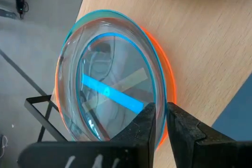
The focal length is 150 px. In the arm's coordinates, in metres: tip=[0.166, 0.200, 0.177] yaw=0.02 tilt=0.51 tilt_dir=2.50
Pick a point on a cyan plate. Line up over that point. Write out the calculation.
Cyan plate: pixel (110, 93)
Going straight down, the gripper lands at: (176, 103)
Gap right in the picture ~ -0.074 m
Gap up in the picture ~ 0.006 m
Picture right, in the arm's axes = (cos(yaw), sin(yaw)) = (cos(0.02), sin(0.02)) = (1.000, 0.020)
Picture up, in the arm's axes = (-sin(yaw), cos(yaw)) = (-0.020, 1.000)
Move = gap right * picture right + gap up * picture up = -0.074 * (1.000, 0.020) + 0.006 * (-0.020, 1.000) = (-0.074, 0.005) m
Target = tip + move = (0.166, 0.200) + (-0.074, 0.005) = (0.092, 0.205) m
Length of the move = sqrt((-0.074)**2 + 0.005**2) = 0.074 m
Lined up to begin with (within 0.02 m)? 0.074 >= 0.02, so no
